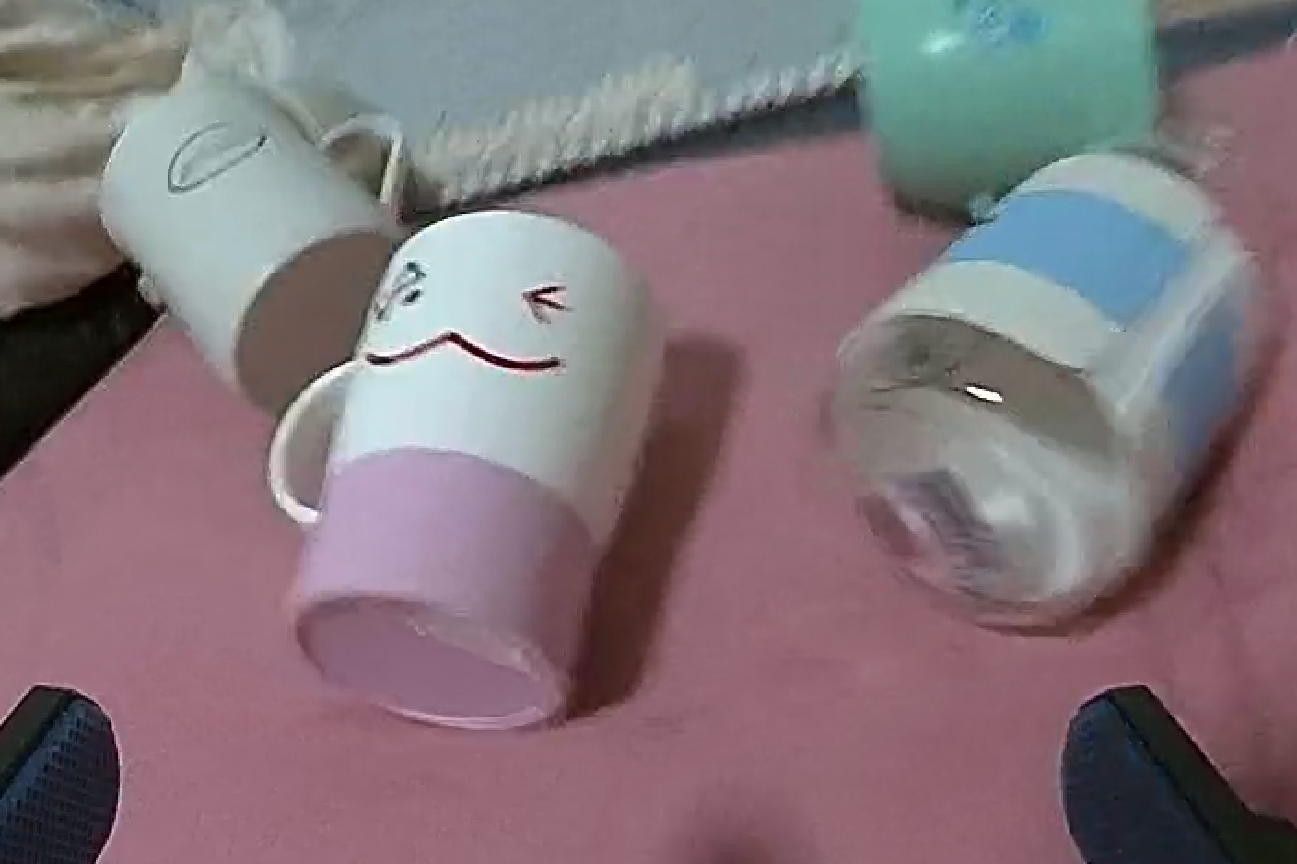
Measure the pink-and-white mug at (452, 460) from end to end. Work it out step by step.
Actual size ~ 12.0 cm
Edge pixels: (380, 704), (526, 213)
Size in pixels = sqrt((526 - 380)**2 + (704 - 213)**2) = 512 px
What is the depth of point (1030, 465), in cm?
21.9
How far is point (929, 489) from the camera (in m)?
0.23
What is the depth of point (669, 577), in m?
0.27
